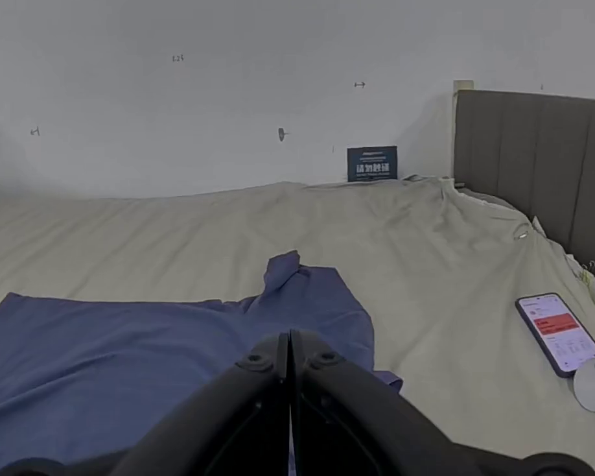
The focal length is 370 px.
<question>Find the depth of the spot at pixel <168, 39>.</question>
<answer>About 106.2 cm from the camera.</answer>
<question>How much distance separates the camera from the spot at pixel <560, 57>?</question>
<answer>The depth is 107.9 cm.</answer>
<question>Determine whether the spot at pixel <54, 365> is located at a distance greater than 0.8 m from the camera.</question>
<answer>Nope.</answer>
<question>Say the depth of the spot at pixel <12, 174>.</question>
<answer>It's roughly 122.7 cm from the lens.</answer>
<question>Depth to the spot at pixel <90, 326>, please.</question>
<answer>Close to 50.8 cm.</answer>
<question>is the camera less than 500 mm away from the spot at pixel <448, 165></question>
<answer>Nope.</answer>
